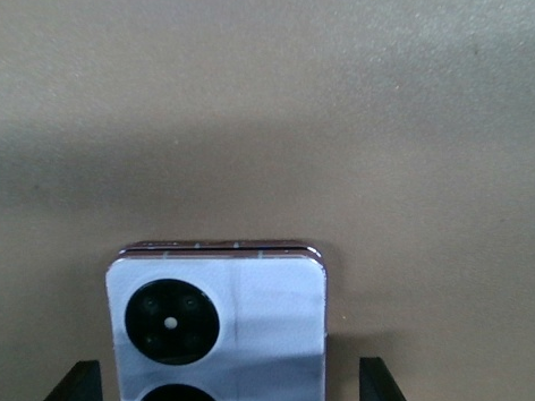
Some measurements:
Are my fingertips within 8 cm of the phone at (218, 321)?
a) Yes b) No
a
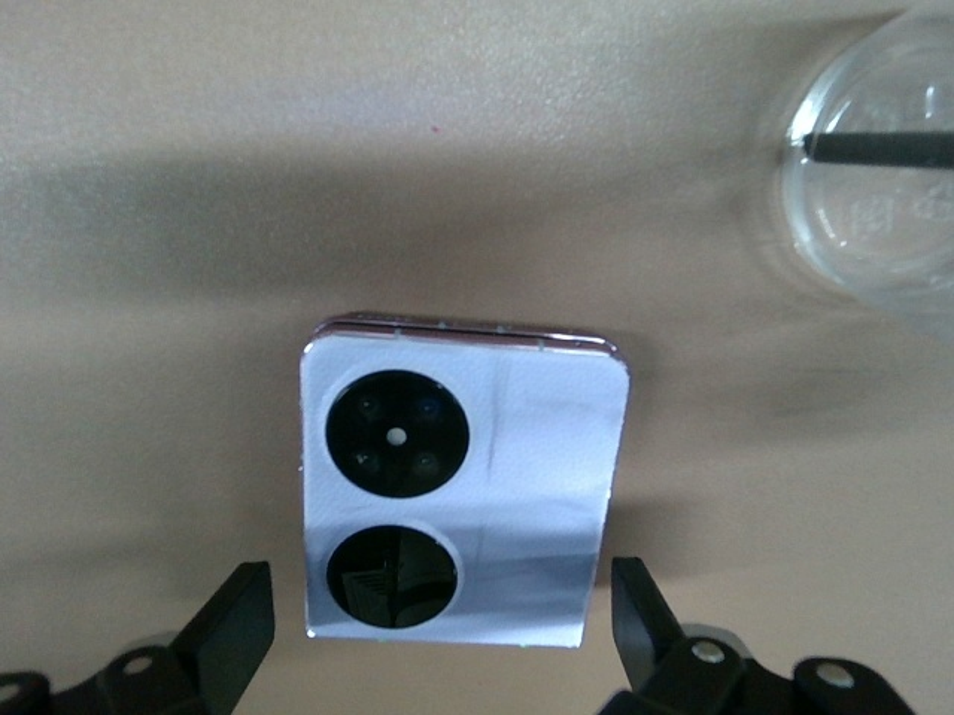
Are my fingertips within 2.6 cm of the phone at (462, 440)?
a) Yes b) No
b
